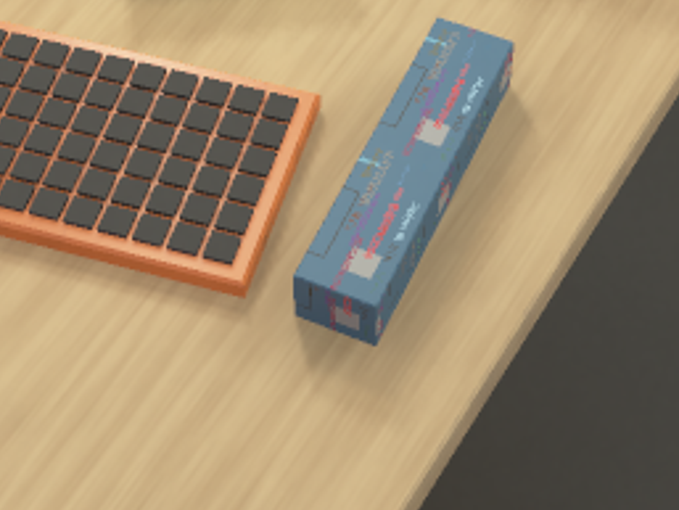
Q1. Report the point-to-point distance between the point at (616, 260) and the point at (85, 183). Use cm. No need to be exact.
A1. Best guess: 111 centimetres.

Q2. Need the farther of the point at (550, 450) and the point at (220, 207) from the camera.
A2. The farther one is the point at (550, 450).

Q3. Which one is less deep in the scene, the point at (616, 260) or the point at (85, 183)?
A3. The point at (85, 183) is nearer.

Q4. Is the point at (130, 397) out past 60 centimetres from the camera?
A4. yep

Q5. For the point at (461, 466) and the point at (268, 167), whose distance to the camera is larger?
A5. The point at (461, 466) is more distant.

